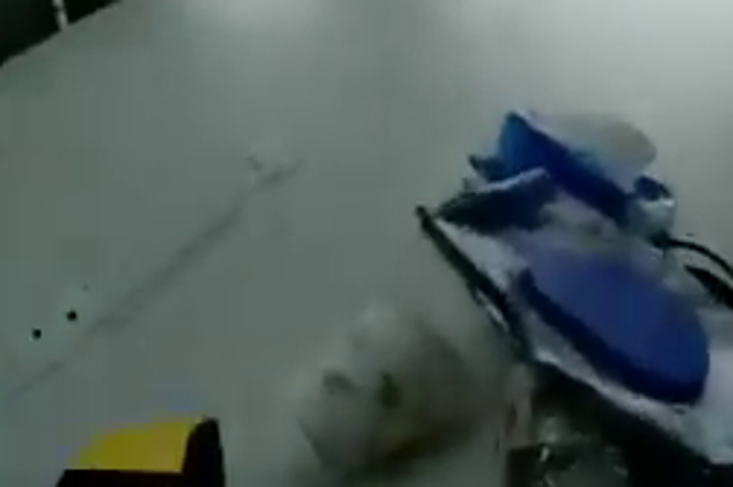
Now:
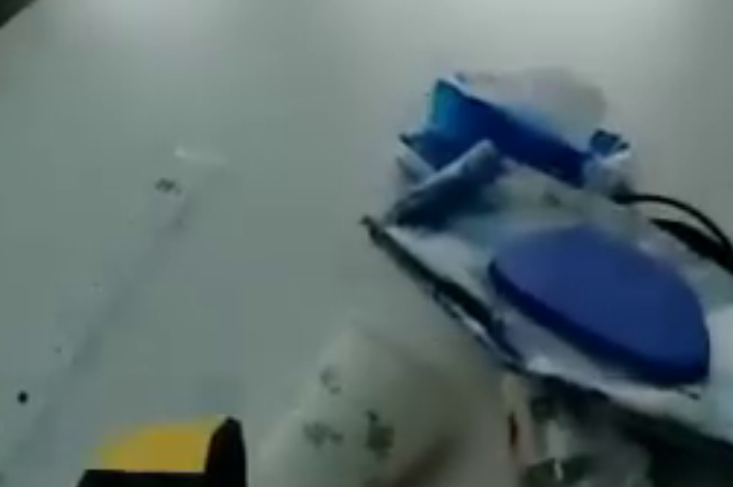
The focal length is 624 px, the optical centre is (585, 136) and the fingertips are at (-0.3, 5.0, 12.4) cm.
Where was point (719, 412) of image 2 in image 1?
[701, 430]
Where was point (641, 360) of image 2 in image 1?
[639, 372]
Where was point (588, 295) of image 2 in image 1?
[605, 311]
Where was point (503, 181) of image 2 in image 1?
[552, 206]
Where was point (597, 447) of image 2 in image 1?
[583, 441]
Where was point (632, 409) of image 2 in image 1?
[621, 410]
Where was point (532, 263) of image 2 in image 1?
[561, 275]
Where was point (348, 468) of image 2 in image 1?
[358, 418]
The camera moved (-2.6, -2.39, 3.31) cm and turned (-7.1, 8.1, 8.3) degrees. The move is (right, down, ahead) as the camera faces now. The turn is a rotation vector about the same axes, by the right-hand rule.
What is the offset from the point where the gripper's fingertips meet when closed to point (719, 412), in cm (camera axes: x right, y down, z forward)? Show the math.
Same point in image 1: (701, 430)
Lens distortion: significant, but it mostly cancels in the depth
Corrected for the turn = (701, 430) rotated by (7.1, -8.1, -8.3) degrees = (641, 324)
Disparity in y = 324 − 412 = -88 px
Pixels from centre = 324 − 136 = 188 px
Depth = (focal length × move down − pixels from centre × move ahead) ÷ disparity = (624 × (-2.39) − 188 × 3.31) ÷ (-88) = (-1491.36 − 622.28) ÷ (-88) = -2113.64 ÷ (-88) = 24.0 cm
Right of the camera ≈ 5.7 cm
Down from the camera ≈ 11.6 cm
From the fingertips = (right, down, depth) − fingertips = (5.7, 11.6, 24.0) − (-0.3, 5.0, 12.4) = (6.0, 6.6, 11.6) cm
If I closed now, would that point be between the fingertips? no
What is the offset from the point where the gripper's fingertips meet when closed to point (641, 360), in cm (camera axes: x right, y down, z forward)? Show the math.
Same point in image 1: (639, 372)
Lens distortion: small
Corrected for the turn = (639, 372) rotated by (7.1, -8.1, -8.3) degrees = (577, 283)
Disparity in y = 283 − 360 = -77 px
Pixels from centre = 283 − 136 = 147 px
Depth = (focal length × move down − pixels from centre × move ahead) ÷ disparity = (624 × (-2.39) − 147 × 3.31) ÷ (-77) = (-1491.36 − 486.57) ÷ (-77) = -1977.93 ÷ (-77) = 25.7 cm
Right of the camera ≈ 2.4 cm
Down from the camera ≈ 9.7 cm
From the fingertips = (right, down, depth) − fingertips = (2.4, 9.7, 25.7) − (-0.3, 5.0, 12.4) = (2.7, 4.7, 13.3) cm
If I closed now, would that point be between the fingertips? no
